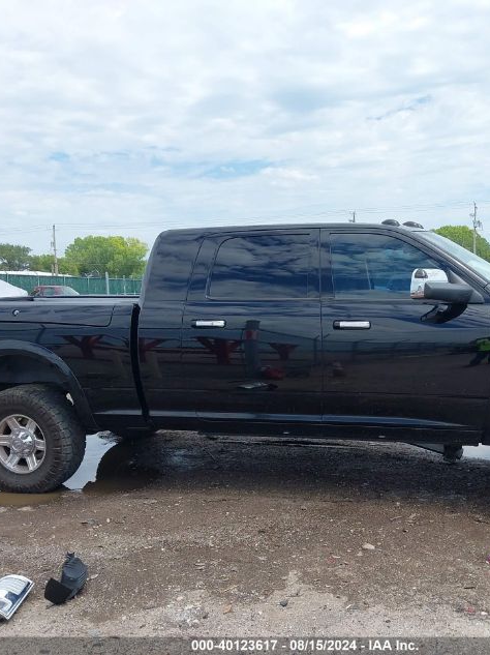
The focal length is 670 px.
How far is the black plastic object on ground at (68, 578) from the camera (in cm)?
336.1
